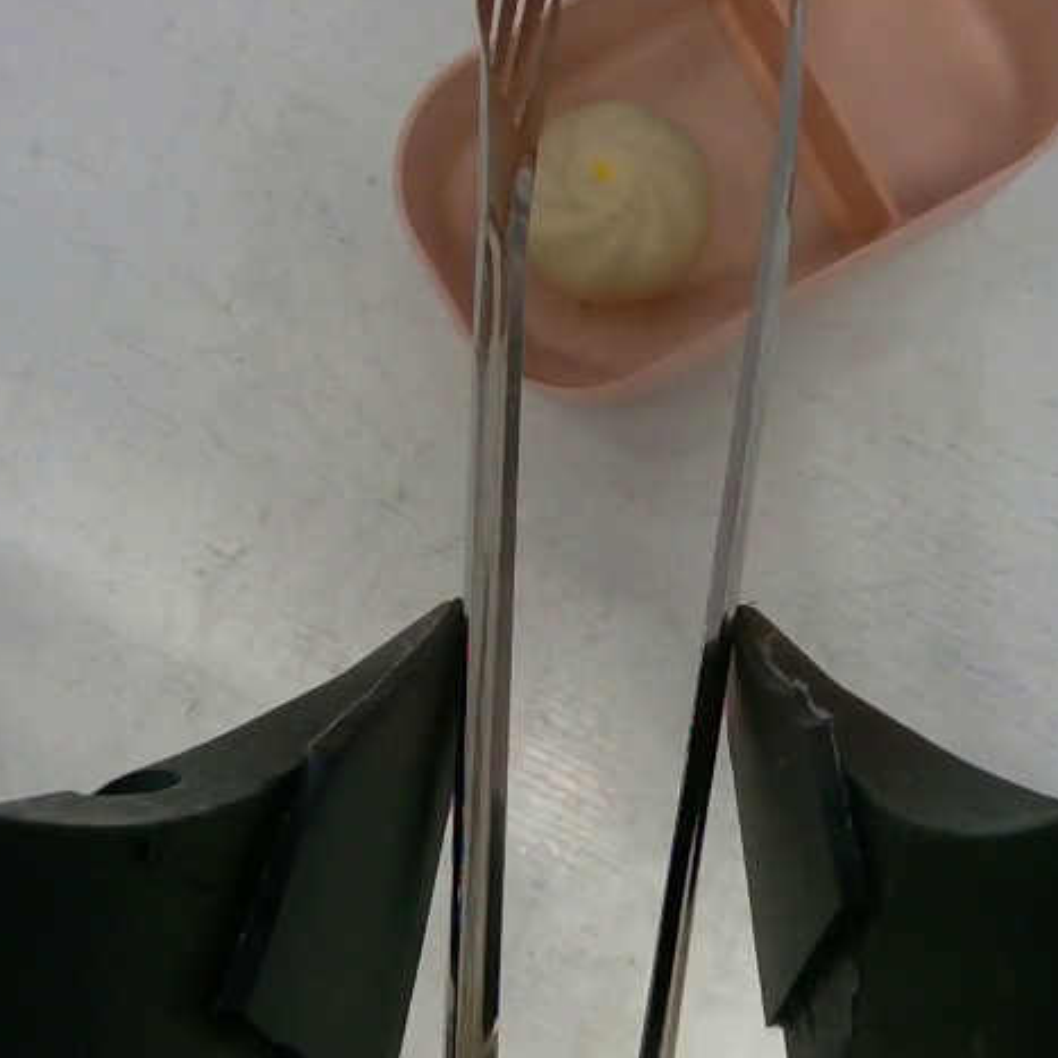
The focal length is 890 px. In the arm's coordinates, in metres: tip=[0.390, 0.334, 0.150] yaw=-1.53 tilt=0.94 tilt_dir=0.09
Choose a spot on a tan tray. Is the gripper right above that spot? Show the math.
Tan tray: at (943, 75)
Spot straight below the gripper: (639, 601)
Gap right in the picture ≈ 0.093 m
Gap up in the picture ≈ 0.163 m
Picture right, in the arm's axes = (cos(yaw), sin(yaw)) = (cos(-1.53), sin(-1.53)) = (0.041, -0.999)
Picture up, in the arm's axes = (-sin(yaw), cos(yaw)) = (0.999, 0.041)
Move = gap right × picture right + gap up × picture up = 0.093 × (0.041, -0.999) + 0.163 × (0.999, 0.041) = (0.167, -0.086) m
New position = tip + move = (0.390, 0.334) + (0.167, -0.086) = (0.557, 0.248) m
Length of the move = √(0.167² + (-0.086)²) = 0.188 m
Lined up (within 0.02 m)? 0.188 ≥ 0.02, so no
